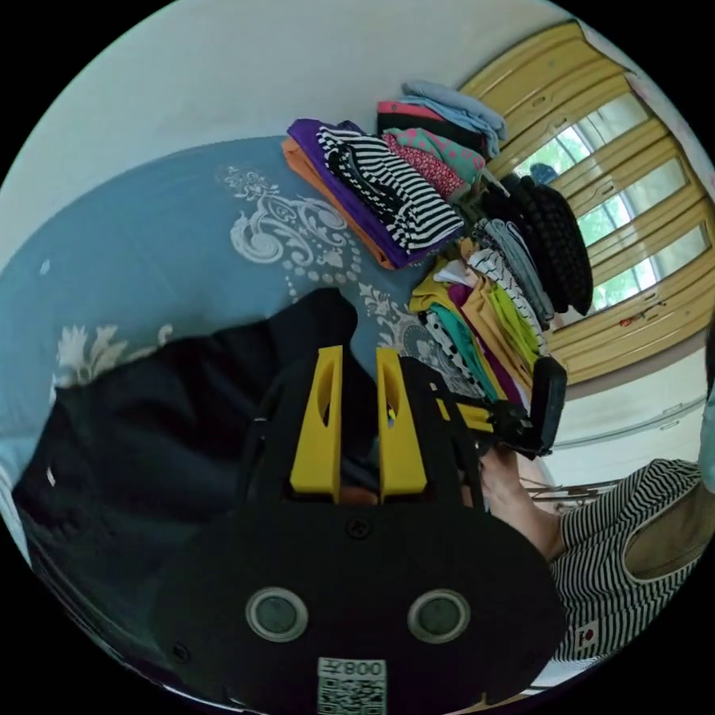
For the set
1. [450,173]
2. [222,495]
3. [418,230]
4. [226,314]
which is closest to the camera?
[222,495]

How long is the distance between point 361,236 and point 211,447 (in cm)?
59.6

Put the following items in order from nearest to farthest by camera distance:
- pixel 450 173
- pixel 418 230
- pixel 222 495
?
1. pixel 222 495
2. pixel 418 230
3. pixel 450 173

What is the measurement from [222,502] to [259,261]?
430 mm

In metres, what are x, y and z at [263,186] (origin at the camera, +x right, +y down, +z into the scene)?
(-0.252, -0.457, 0.468)

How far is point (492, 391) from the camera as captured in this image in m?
0.59

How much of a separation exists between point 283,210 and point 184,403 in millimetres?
487

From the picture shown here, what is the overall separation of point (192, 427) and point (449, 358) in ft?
1.99

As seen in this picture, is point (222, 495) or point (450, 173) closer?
point (222, 495)

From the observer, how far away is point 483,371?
1.901ft

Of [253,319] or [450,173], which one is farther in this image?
[450,173]

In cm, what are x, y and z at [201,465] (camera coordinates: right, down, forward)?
(-21.3, 14.7, 24.2)

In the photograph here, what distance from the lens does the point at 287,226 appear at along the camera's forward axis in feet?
1.54

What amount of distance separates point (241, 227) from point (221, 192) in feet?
0.46

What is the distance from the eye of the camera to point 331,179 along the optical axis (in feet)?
1.56

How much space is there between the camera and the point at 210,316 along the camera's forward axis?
331 millimetres

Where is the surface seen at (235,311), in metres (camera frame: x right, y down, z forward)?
(-0.213, -0.082, 0.357)

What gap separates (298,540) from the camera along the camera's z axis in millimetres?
44

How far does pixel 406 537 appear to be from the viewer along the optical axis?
0.147 ft

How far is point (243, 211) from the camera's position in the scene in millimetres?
417

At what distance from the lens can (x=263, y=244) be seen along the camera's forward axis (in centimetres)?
42.1

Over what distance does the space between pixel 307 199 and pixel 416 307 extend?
0.43 meters

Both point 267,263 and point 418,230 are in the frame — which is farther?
point 418,230
